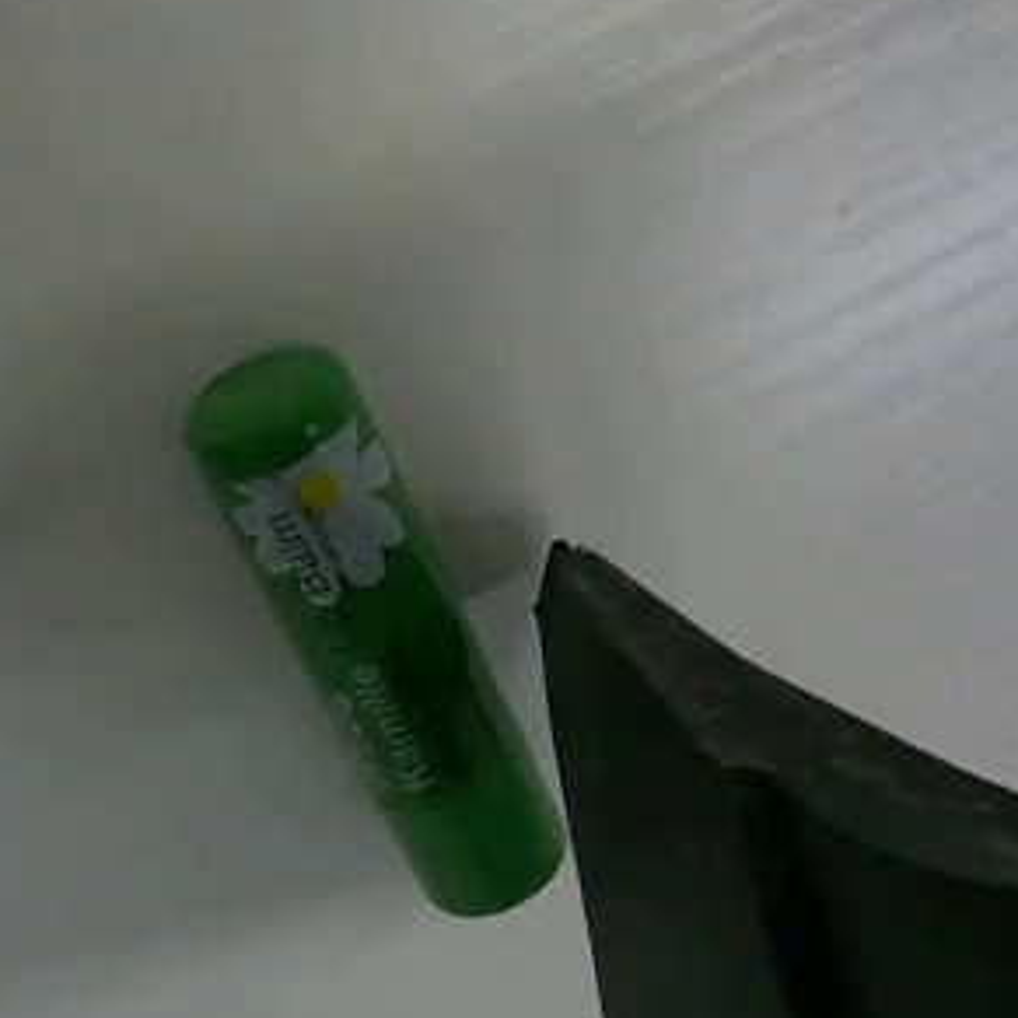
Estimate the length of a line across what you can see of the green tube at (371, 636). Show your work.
Actual span: about 1.8 cm
Opposite edges: (308, 668), (455, 595)
Span in the image = sqrt((455 - 308)^2 + (668 - 595)^2) = 164 px
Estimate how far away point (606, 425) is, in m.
0.15
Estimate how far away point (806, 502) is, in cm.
15.5
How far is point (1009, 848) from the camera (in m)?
0.07
